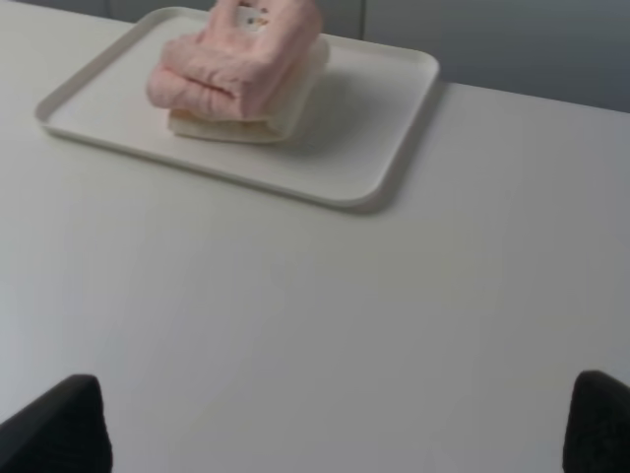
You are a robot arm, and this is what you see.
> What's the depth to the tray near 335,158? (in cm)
57.4 cm
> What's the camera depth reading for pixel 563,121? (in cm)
60.3 cm
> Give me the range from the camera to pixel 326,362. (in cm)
42.6 cm
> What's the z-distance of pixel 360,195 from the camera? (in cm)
52.9 cm
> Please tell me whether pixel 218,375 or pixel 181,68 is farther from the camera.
pixel 181,68
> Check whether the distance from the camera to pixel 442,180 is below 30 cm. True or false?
false
